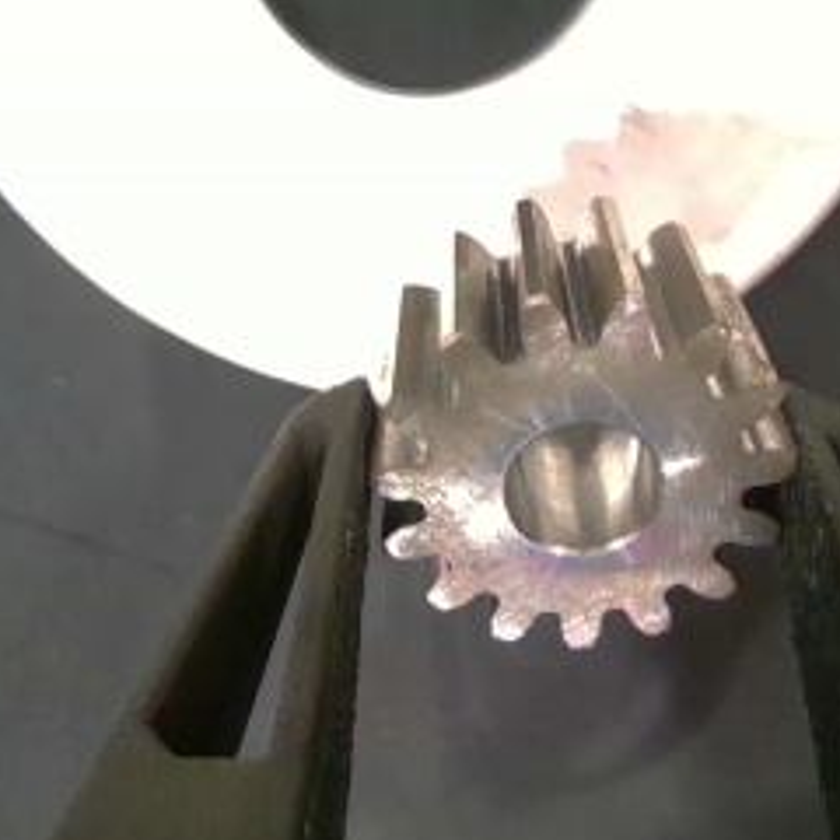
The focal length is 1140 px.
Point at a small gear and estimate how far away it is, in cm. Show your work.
Pixel: (575, 477)
Endpoints: (389, 393), (794, 458)
Apparent size = sqrt((794 - 389)**2 + (458 - 393)**2) = 410 px
Physical size ~ 3.9 cm
Distance from the camera = focal length * physical size / apparent size = 1140 * 3.9 / 410 = 10.8 cm
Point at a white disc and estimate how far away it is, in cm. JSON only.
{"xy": [54, 145], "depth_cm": 15.4}
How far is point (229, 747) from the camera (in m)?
0.085
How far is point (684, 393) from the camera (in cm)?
10.5
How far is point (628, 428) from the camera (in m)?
0.107
